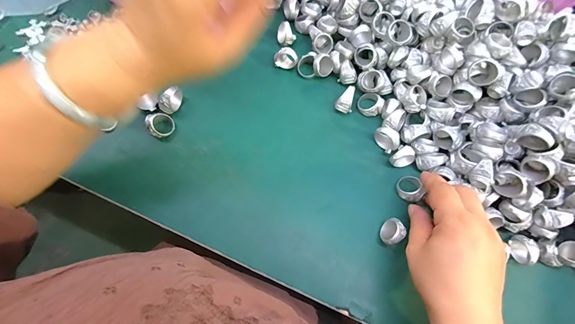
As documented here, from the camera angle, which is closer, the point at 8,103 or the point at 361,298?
the point at 8,103

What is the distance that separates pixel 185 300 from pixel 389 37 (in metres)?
0.313

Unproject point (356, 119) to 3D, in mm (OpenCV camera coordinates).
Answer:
(78, -49, 348)

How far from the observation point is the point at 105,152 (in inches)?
12.69

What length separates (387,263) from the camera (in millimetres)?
296

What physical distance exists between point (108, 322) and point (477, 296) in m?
0.232

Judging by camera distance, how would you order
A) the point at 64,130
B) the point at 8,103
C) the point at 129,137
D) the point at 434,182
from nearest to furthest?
the point at 8,103, the point at 64,130, the point at 434,182, the point at 129,137

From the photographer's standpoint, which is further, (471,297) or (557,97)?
(557,97)

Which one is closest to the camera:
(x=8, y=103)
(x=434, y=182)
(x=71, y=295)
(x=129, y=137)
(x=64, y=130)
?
(x=71, y=295)

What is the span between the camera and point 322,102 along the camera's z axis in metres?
0.349

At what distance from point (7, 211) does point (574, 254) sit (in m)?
0.474

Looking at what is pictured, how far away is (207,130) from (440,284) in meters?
0.254

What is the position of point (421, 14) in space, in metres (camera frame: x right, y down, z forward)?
(0.141, -0.156, 0.319)

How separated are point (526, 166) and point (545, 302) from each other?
141 millimetres

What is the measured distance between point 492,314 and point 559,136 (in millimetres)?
161

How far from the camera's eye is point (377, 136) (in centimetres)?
32.9

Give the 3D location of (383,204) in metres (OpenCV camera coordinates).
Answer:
(0.099, 0.044, 0.314)

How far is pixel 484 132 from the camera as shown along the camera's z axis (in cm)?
29.2

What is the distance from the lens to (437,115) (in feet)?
1.036

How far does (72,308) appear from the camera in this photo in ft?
0.521

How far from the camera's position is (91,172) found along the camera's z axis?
1.034 feet

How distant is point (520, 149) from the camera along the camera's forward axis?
0.945 feet
